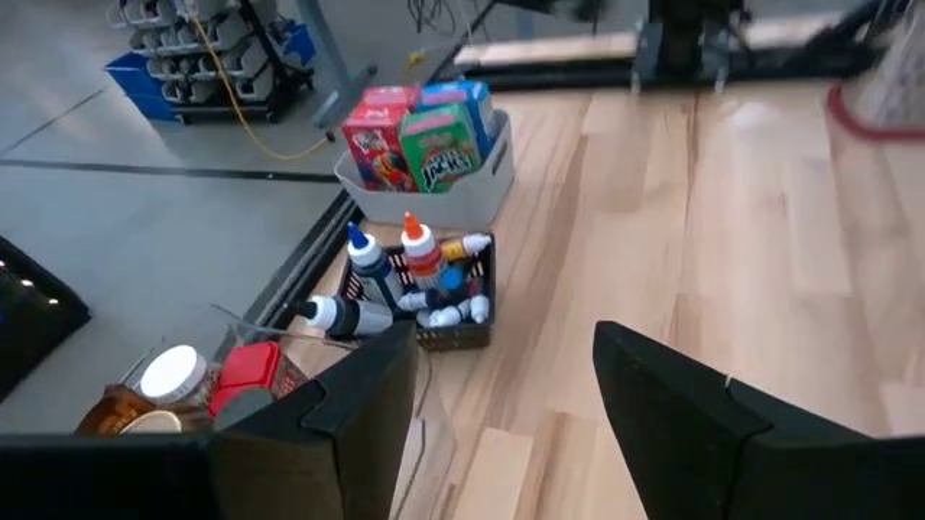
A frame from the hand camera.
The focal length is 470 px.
The horizontal and vertical correction to target the green box located at (438, 135) is 4.1cm left and 1.5cm up.
The horizontal and vertical correction to target the blue box located at (467, 93) is 1.1cm left and 5.7cm up.
Measured along the approach axis, the fingertips are short of the blue box located at (467, 93) by 44.5cm.
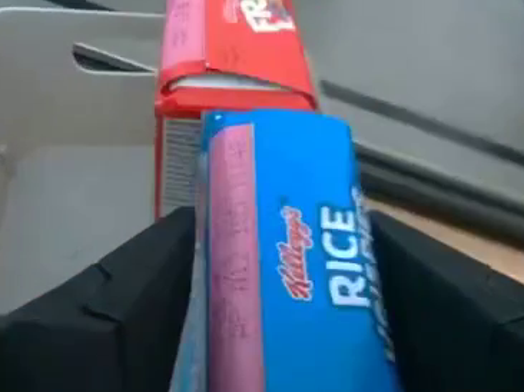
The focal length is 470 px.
The horizontal and vertical correction to target the red cereal box located at (235, 69) is 1.2cm left and 3.3cm up.
Measured along the approach axis, the fingertips are short of the red cereal box located at (235, 69) by 1.8cm.
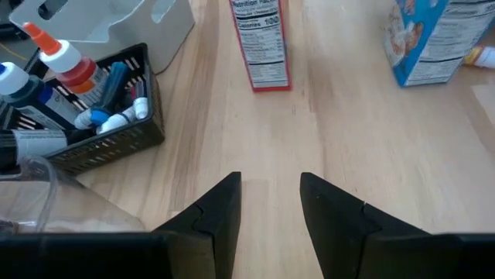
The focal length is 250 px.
The horizontal and vertical correction to target the white cap located at (64, 60) is 17.1cm left and 4.8cm up.
Measured along the approach axis, the fingertips are short of the white cap located at (64, 60) by 12.9cm.
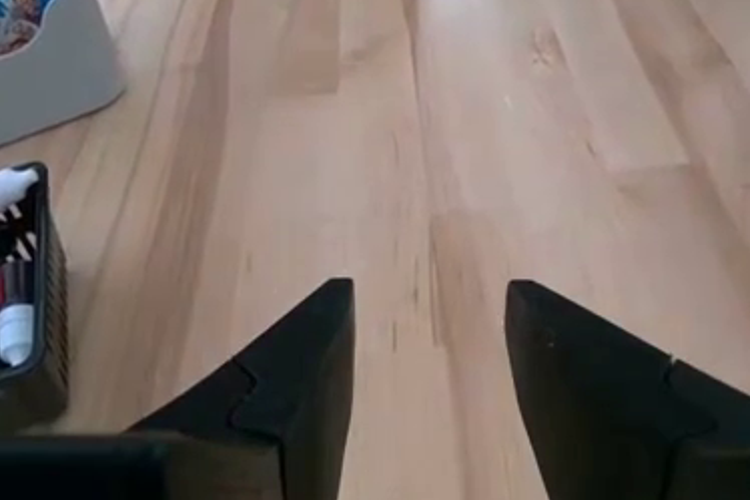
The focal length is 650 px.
The horizontal and vertical correction to target the black basket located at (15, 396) is 14.2cm left and 9.2cm down.
Measured along the approach axis, the fingertips are short of the black basket by 10.0cm.
